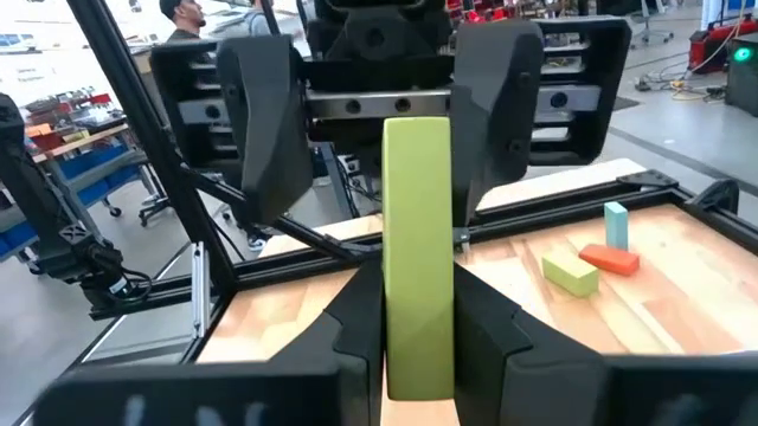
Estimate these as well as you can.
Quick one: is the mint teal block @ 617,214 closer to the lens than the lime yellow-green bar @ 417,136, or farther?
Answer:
Farther.
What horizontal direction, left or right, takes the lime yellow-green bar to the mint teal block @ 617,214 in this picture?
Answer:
Right.
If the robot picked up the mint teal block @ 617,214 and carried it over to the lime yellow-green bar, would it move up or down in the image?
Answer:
Up.
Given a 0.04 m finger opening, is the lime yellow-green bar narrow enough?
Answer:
Yes.
